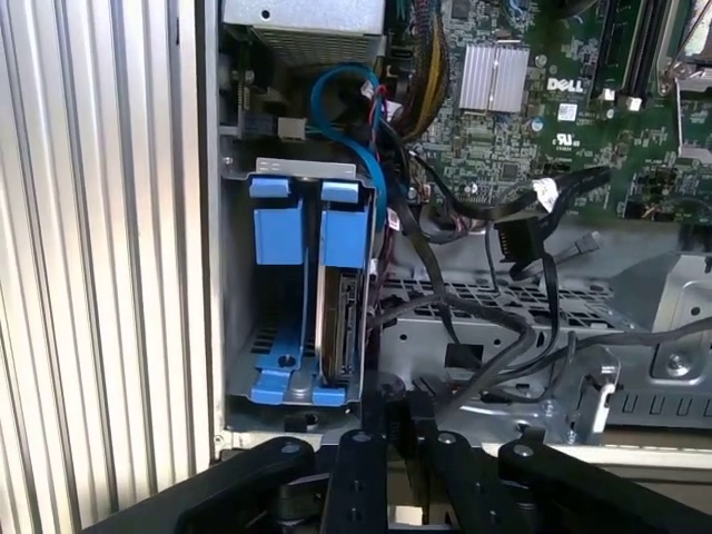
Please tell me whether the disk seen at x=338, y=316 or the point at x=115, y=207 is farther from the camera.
The point at x=115, y=207.
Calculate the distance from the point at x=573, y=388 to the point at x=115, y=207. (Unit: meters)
0.360 meters.
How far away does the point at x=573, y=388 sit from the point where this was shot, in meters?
0.255 meters.
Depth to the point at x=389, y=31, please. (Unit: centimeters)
29.7 centimeters.
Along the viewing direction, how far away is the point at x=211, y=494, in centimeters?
8.9 centimeters.
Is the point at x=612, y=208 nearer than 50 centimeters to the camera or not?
Yep.
